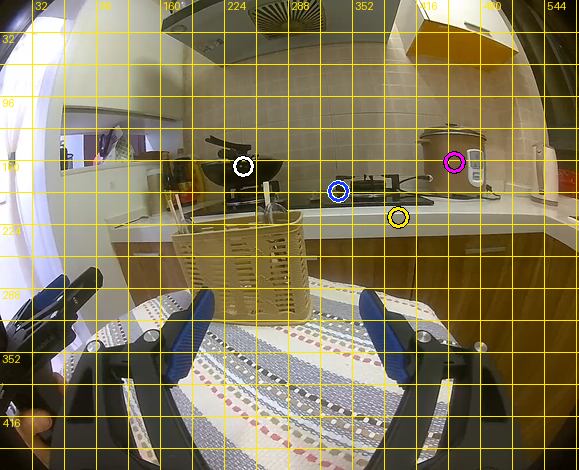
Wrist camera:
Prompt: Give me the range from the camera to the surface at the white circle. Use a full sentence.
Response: The surface at the white circle sits 660 mm from the camera.

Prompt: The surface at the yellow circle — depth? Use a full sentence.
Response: The surface at the yellow circle appears at a camera distance of 411 mm.

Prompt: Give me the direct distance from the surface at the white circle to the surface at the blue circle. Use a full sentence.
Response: Going straight from the surface at the white circle to the surface at the blue circle covers 328 mm.

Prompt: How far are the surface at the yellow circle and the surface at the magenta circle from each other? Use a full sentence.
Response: The segment joining the surface at the yellow circle and the surface at the magenta circle has a length of 401 mm.

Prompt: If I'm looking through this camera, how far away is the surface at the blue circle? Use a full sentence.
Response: Seen from the camera, the surface at the blue circle lies at a depth of 738 mm.

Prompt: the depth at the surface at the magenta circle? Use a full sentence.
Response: The camera is separated from the surface at the magenta circle by 551 mm.

